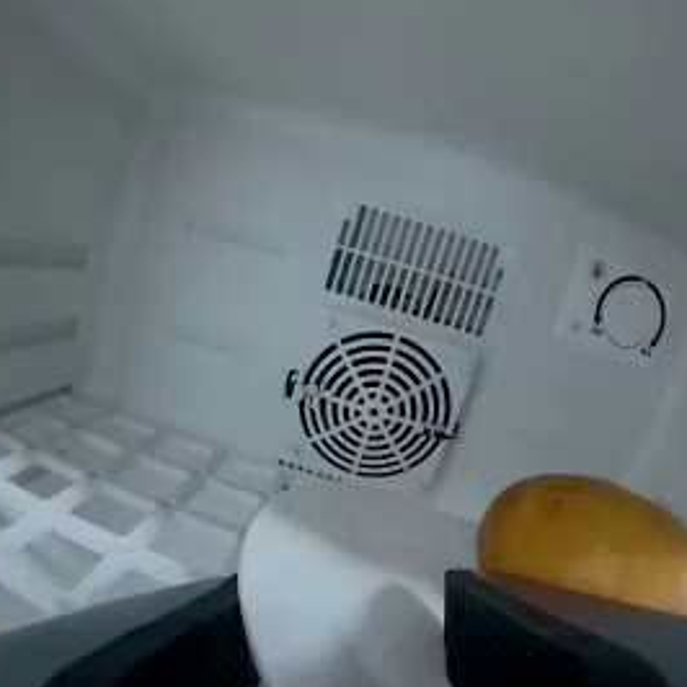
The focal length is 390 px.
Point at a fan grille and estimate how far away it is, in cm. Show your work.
Location: (375, 406)
Opposite edges: (304, 430), (447, 377)
Size in the image = √((447 − 304)² + (430 − 377)²) = 153 px
Actual size ≈ 7.4 cm
Depth = focal length × actual size / size in the image = 390 × 7.4 / 153 = 18.9 cm
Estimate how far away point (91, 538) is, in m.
0.10
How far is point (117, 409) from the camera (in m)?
0.20
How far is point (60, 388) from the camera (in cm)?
18.4
